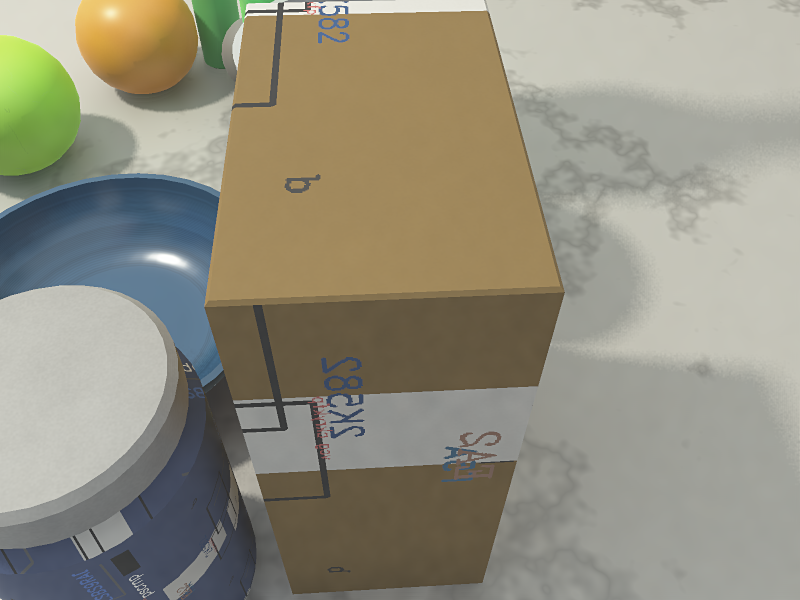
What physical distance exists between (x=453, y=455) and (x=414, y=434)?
0.58 inches

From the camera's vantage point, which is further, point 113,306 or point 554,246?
point 554,246

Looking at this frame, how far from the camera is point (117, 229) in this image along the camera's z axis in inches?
13.14

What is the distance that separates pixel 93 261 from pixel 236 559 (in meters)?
0.171

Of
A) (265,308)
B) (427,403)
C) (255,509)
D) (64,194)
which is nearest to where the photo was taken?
(265,308)

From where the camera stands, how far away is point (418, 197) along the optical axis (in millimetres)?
145

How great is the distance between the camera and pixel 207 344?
30.3cm

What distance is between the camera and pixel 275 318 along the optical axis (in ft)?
0.429

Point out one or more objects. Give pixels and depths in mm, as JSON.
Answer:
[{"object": "box", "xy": [380, 286], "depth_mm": 130}]

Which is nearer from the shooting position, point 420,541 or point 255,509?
point 420,541

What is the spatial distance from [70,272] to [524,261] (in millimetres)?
256

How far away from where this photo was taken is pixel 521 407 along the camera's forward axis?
16.0 cm

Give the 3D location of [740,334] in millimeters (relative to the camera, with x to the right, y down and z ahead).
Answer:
(147, 15, 316)

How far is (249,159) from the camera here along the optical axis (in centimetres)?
15.1

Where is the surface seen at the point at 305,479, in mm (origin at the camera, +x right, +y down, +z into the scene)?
(-23, 44, 180)

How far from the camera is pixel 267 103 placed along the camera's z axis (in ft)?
0.538

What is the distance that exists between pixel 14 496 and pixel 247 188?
7.6 centimetres

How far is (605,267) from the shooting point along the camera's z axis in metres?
0.340
